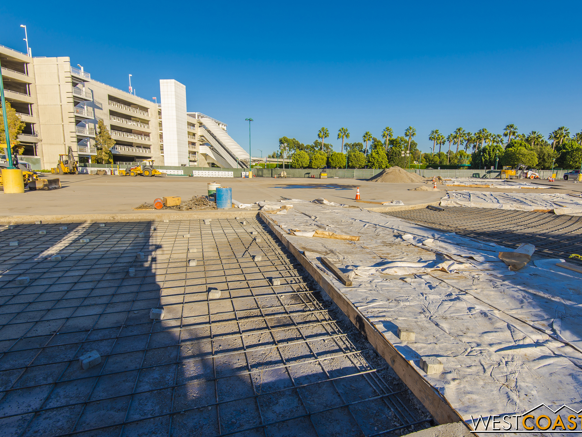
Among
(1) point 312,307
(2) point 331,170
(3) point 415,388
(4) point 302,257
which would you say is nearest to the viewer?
(3) point 415,388

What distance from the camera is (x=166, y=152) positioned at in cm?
4314

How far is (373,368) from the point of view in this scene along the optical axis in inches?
100

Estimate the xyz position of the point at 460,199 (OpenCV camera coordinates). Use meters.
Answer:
(8.65, -0.94, 15.00)

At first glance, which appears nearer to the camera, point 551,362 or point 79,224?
point 551,362

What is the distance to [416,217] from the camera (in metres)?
11.1

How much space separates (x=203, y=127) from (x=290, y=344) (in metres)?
63.8

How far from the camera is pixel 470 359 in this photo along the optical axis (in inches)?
91.8

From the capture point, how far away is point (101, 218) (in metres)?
8.73

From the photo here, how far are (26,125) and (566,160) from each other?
8607 centimetres

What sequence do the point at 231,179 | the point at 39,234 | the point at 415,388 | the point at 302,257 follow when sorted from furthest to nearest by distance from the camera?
the point at 231,179 > the point at 39,234 > the point at 302,257 > the point at 415,388

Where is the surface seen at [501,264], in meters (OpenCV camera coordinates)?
(3.34, 0.72, 4.67)

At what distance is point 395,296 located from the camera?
353 centimetres

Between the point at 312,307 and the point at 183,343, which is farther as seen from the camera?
the point at 312,307

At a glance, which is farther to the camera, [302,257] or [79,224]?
[79,224]

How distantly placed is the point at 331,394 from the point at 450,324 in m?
1.43

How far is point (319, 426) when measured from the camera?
2.00m

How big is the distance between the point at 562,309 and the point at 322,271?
8.96ft

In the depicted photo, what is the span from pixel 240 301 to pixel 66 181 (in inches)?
1090

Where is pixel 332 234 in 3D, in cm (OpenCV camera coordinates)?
(93, 35, 663)

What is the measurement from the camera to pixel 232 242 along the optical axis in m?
6.66

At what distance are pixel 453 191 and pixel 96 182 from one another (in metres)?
26.3

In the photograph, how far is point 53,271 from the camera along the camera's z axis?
4.82 m
